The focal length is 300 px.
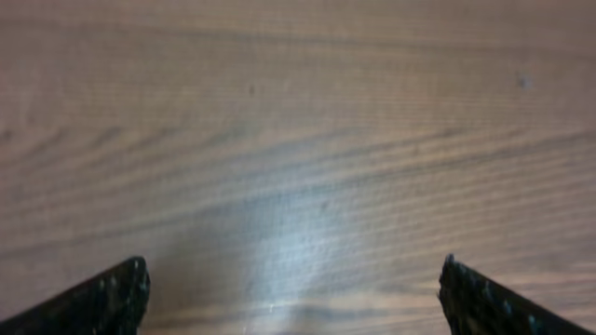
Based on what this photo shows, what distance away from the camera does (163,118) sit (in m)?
0.217

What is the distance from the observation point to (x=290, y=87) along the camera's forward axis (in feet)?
0.803

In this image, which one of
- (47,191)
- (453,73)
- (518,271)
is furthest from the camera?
(453,73)

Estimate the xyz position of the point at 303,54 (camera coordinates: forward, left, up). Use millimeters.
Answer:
(258, -3, 98)

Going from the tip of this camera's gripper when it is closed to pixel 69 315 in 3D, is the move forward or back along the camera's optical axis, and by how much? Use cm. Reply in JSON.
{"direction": "back", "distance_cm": 3.2}

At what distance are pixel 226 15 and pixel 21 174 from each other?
0.620 ft

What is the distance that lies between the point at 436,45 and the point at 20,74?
0.342 meters

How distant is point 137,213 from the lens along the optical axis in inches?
7.58

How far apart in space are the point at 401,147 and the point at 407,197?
42 millimetres

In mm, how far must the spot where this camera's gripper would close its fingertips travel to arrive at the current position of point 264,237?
110

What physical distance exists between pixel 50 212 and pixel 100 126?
0.206 feet

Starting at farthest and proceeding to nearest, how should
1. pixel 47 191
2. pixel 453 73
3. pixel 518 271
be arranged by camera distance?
pixel 453 73 > pixel 518 271 > pixel 47 191

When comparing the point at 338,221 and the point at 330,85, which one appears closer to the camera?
the point at 338,221

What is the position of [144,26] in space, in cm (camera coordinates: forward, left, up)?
(23.9, 12.3, 11.3)

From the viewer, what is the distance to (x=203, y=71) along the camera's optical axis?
0.236 meters

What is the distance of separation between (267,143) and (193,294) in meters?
0.112

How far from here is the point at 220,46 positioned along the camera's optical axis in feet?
0.807

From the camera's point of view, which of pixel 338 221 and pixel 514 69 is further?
pixel 514 69

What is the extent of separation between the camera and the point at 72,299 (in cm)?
6.5

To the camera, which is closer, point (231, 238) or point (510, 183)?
point (231, 238)

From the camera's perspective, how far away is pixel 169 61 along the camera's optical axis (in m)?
0.233

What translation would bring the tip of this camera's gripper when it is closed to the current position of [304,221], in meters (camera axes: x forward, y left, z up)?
(0.115, -0.005, -0.003)

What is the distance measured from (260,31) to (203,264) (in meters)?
0.193

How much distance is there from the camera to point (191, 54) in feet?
0.783

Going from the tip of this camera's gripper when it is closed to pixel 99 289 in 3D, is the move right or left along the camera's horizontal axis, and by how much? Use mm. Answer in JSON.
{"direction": "left", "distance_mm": 47}

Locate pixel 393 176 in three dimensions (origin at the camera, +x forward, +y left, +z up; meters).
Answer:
(0.235, -0.073, -0.006)

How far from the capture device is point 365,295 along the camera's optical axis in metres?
0.201
